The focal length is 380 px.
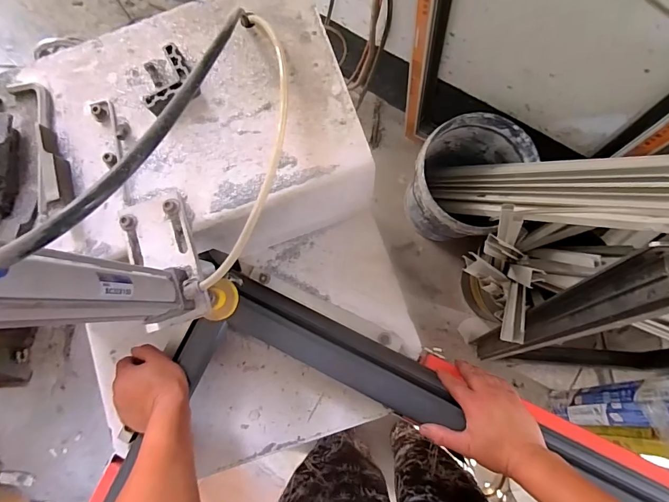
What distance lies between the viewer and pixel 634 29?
0.68 m

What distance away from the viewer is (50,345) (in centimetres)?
138.1

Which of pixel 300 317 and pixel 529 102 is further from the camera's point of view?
pixel 529 102

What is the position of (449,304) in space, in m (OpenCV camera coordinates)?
(0.409, 0.189, 1.332)

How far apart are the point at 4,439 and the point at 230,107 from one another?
1594 mm

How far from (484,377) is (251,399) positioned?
13.46 inches

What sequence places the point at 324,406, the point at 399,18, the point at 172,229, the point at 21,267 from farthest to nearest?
the point at 399,18 → the point at 324,406 → the point at 172,229 → the point at 21,267

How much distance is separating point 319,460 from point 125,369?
0.49 m

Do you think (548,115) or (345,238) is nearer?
(345,238)

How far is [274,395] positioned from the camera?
0.57 m

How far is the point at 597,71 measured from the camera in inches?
31.68

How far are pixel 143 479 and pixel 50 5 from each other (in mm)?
2014

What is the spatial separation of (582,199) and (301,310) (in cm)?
64.6

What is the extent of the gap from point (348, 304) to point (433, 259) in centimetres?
83.8

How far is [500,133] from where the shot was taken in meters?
1.04

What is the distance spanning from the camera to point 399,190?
4.545 feet

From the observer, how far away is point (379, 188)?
4.555ft

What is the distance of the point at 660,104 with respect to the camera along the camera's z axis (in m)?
0.75

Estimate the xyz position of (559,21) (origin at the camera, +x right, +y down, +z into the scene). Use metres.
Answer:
(0.450, -0.460, 0.752)

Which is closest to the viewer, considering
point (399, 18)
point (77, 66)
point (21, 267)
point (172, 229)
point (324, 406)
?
point (21, 267)

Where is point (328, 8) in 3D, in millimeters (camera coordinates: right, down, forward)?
(-18, -690, 1069)

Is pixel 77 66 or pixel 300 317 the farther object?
pixel 300 317

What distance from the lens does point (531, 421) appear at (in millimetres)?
457
